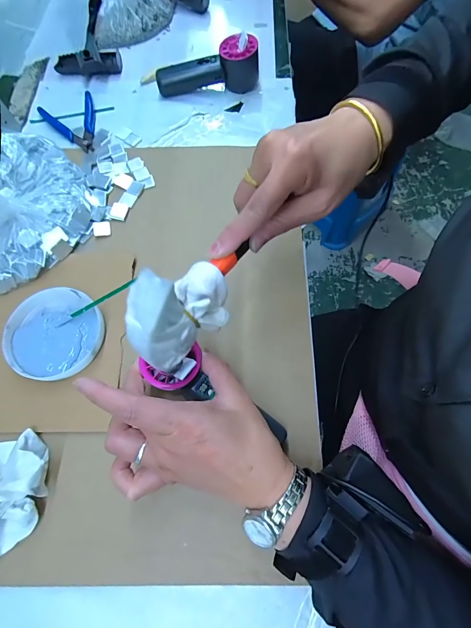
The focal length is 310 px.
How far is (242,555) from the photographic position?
0.286 meters

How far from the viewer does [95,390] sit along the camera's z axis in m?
0.235

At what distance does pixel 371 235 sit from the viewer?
1.214m

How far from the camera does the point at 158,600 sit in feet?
0.890

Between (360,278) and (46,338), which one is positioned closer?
(46,338)

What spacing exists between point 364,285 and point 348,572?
3.487 feet

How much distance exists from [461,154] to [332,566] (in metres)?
1.667

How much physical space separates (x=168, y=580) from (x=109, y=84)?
663 mm

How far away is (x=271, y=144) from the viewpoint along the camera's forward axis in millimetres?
233

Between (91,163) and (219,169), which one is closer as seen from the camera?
(91,163)

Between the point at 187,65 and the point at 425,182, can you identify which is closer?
the point at 187,65

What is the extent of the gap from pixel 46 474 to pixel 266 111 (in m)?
0.548

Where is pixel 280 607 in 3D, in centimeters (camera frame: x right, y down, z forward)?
(3.9, 25.1, 27.1)

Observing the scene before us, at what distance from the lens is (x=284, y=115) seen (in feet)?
1.559

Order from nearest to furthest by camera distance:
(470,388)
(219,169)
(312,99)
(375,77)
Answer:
(470,388), (375,77), (219,169), (312,99)

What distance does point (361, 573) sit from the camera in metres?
0.221

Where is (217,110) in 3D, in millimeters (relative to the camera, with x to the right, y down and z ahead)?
(-27, -316, 481)

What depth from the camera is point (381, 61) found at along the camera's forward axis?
0.878ft

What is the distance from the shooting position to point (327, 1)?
53.8 cm

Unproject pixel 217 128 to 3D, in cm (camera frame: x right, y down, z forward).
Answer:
(-2.7, -28.1, 47.0)

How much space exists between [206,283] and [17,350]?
24.0 cm

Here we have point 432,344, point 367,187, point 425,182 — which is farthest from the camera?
point 425,182

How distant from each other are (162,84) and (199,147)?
0.407 feet
